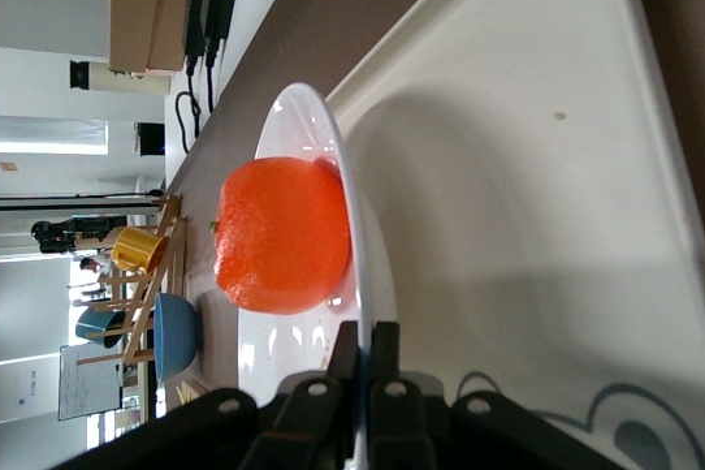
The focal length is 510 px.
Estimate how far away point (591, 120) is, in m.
0.153
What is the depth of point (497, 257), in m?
0.188
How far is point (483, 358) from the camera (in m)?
0.194
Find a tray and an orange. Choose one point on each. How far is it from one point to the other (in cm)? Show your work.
Tray: pixel (507, 123), depth ≈ 18.4 cm
Orange: pixel (281, 236), depth ≈ 20.7 cm
Gap across the image ≈ 9.9 cm
Depth gap = 20.7 - 18.4 = 2.3 cm
Distance = √(gap across the image² + depth gap²) = √(9.9² + 2.3²) = 10.2 cm
